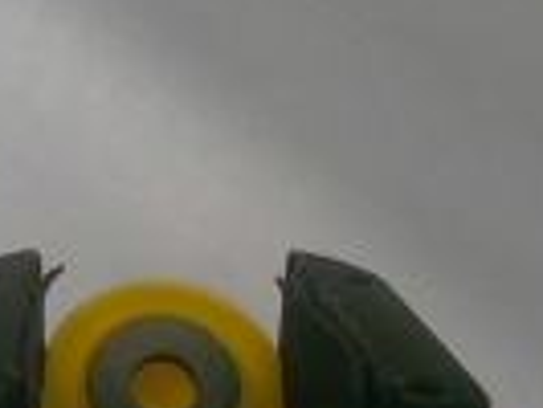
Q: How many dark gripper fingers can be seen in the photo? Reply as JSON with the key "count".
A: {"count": 2}
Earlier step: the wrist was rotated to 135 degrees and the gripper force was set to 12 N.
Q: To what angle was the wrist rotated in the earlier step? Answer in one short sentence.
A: The wrist was rotated to 135 degrees.
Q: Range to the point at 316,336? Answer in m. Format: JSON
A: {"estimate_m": 0.086}
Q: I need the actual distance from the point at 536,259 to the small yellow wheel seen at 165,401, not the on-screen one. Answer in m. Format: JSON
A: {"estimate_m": 0.098}
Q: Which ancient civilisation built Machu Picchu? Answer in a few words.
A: The Inca
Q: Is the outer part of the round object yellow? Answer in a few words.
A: Yes, it is yellow.
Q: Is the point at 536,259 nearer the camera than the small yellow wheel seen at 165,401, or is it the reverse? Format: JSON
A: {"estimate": "small yellow wheel seen at 165,401"}
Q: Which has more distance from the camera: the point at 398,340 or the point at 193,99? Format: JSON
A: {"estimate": "point at 193,99"}
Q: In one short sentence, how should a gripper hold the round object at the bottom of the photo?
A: Grip it evenly on opposite sides of its outer edge, with just enough force to stop it slipping.
